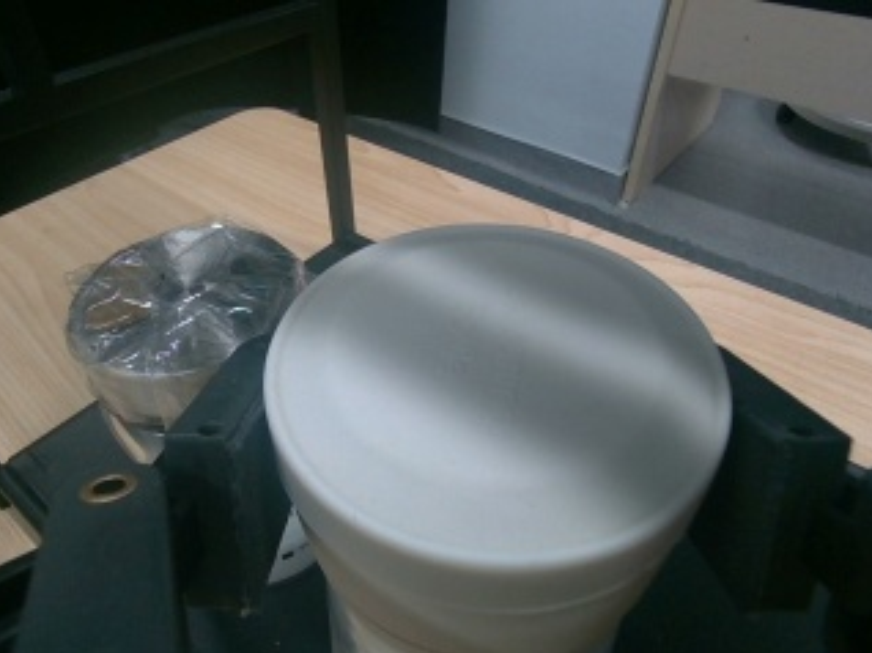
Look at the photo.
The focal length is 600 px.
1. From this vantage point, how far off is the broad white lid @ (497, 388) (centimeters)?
It's 7.7 cm away.
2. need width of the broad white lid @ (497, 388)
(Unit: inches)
About 2.3 in across.
